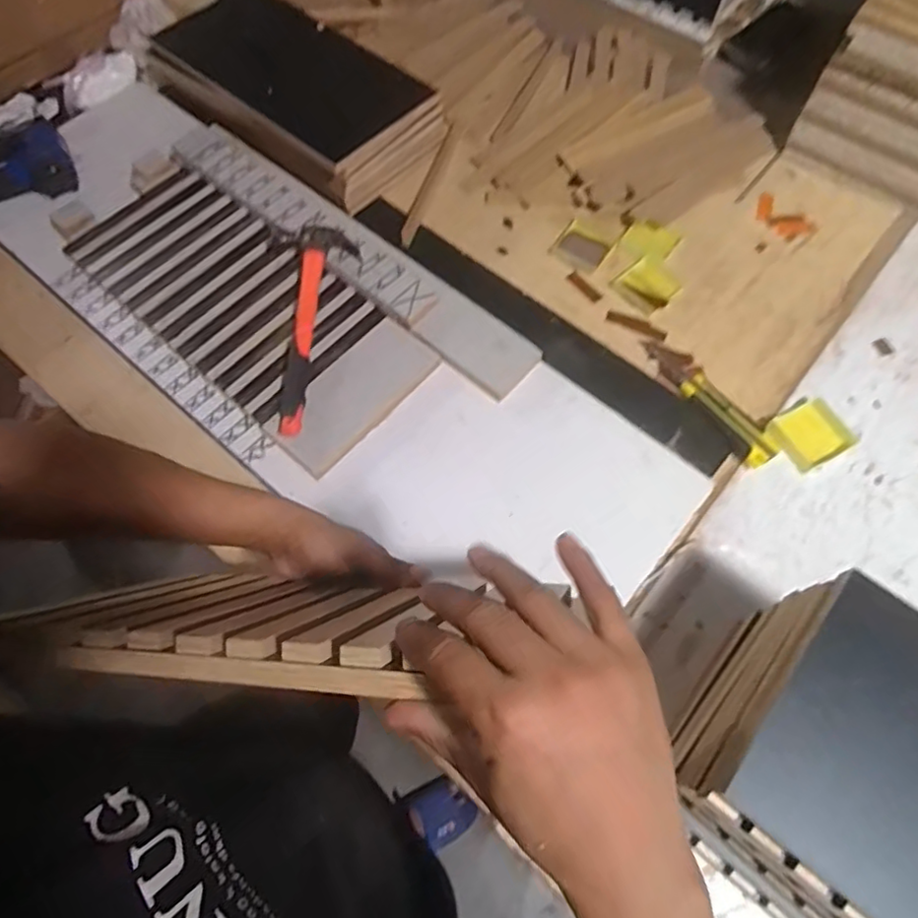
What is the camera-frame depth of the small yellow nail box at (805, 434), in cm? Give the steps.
Edge pixels: (788, 408), (831, 459)
Physical size across the view ~ 7.1 cm
Apparent size = sqrt((831 - 788)**2 + (459 - 408)**2) = 67 px
Focal length ~ 620 px
Depth = focal length * physical size / apparent size = 620 * 7.1 / 67 = 65.7 cm
